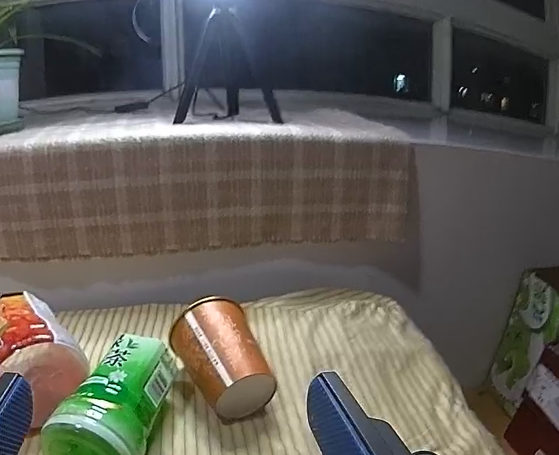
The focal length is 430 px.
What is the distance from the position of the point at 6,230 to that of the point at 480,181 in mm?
598

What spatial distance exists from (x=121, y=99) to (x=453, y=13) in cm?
113.2

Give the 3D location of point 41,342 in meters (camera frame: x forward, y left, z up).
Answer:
(0.245, 0.158, -0.078)

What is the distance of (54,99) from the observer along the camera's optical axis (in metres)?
1.026

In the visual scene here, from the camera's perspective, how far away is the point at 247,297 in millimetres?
502

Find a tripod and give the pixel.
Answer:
[221,31]

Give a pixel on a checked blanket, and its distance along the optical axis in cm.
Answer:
(76, 199), 39.9 cm

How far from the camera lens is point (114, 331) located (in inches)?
15.63

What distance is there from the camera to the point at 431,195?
0.530 metres

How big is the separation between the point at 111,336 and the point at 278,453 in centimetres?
21.2

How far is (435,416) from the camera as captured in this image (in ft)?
1.047

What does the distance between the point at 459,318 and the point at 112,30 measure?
1.070 meters

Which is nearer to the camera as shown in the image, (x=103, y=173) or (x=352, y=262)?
(x=103, y=173)

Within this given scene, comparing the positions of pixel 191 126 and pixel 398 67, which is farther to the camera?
pixel 398 67

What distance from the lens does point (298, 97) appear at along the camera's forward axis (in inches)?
48.43

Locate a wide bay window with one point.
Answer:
[317, 13]

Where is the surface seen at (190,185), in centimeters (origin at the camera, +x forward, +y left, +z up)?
(43.2, 9.1, 4.4)

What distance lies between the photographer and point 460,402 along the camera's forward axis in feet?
1.103

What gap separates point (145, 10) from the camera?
3.330ft
